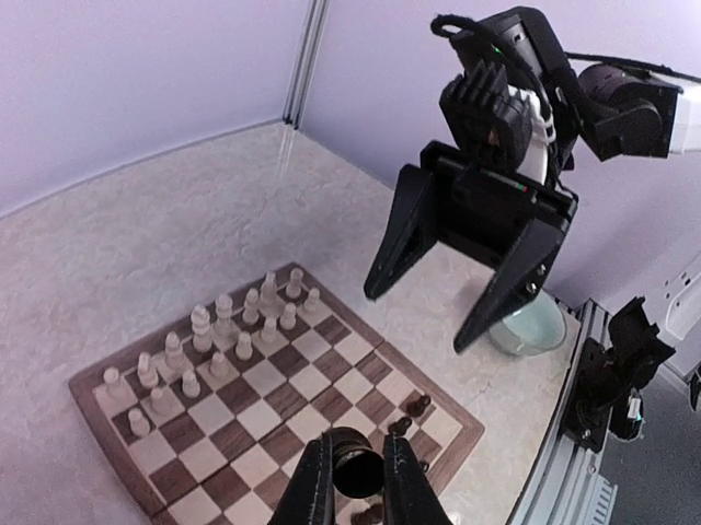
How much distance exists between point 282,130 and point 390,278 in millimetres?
630

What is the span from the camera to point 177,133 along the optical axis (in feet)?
2.059

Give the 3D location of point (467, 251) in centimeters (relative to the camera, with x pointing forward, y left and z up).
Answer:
(23.9, -7.3, 0.8)

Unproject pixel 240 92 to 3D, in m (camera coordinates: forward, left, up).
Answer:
(0.686, 0.218, 0.334)

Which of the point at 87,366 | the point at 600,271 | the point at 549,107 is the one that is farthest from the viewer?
the point at 600,271

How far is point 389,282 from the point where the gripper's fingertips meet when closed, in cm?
13.1

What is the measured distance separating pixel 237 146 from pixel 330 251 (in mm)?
305

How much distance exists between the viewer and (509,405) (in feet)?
1.351

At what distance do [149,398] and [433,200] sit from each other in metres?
0.277

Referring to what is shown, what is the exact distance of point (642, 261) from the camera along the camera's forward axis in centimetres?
53.0

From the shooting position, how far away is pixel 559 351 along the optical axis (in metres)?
0.502

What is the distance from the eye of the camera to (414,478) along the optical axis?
0.071 m

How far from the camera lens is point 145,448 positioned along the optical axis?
0.255 m

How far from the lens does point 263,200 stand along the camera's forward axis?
0.567 m

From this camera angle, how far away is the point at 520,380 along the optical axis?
1.460 ft

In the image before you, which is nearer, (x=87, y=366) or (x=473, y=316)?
(x=473, y=316)

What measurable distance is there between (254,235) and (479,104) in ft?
1.349

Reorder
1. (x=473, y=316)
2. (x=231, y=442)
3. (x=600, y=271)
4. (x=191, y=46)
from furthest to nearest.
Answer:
(x=600, y=271), (x=191, y=46), (x=231, y=442), (x=473, y=316)

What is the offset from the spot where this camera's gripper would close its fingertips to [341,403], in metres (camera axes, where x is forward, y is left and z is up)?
(0.245, 0.011, -0.078)

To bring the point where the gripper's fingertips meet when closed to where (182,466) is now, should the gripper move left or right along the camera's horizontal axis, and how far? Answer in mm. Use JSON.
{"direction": "left", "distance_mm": 135}

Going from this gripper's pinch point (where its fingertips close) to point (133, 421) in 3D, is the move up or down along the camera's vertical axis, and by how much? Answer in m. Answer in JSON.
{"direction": "down", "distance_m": 0.072}

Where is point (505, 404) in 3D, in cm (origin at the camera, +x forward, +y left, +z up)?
(41.3, -18.2, -16.7)

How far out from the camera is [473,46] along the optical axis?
0.169 meters

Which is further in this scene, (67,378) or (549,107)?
(67,378)

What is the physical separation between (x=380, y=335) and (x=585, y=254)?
431 millimetres

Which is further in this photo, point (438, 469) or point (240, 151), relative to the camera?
point (240, 151)

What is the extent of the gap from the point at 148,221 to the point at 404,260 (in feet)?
1.300
